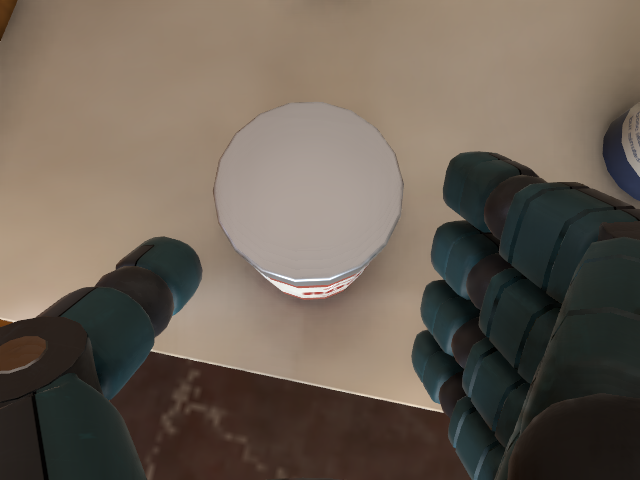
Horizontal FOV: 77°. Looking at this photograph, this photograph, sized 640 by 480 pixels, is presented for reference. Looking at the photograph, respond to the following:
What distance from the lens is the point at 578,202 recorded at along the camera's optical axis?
0.103 meters

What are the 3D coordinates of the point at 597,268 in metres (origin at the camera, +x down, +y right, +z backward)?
(0.005, 0.051, -0.075)

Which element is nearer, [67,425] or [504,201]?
[67,425]

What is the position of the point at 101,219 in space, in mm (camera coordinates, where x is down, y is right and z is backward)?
(-15, -156, -290)

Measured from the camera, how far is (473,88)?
0.314 m

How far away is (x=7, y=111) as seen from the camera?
0.307m

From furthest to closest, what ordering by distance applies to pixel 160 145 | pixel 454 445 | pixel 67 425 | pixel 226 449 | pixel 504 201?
pixel 226 449
pixel 160 145
pixel 454 445
pixel 504 201
pixel 67 425

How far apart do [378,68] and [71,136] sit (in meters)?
0.239

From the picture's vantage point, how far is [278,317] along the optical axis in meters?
0.276

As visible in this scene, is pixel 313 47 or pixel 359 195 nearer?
pixel 359 195

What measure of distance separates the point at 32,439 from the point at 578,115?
0.368 meters

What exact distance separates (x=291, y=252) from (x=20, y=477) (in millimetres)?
108

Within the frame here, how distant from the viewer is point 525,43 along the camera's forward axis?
0.323m

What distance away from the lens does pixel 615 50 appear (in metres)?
0.322

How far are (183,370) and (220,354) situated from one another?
523mm

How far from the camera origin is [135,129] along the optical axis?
12.01 inches

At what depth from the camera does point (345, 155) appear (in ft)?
0.574

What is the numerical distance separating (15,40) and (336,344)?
34.3 centimetres

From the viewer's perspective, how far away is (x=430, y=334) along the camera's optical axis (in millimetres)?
188

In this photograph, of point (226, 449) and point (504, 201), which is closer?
point (504, 201)

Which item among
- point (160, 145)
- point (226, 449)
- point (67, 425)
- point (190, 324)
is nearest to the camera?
point (67, 425)

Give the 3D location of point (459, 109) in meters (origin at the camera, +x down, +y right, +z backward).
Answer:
(-0.100, 0.107, -0.310)

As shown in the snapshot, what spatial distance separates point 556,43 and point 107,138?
35.7 cm
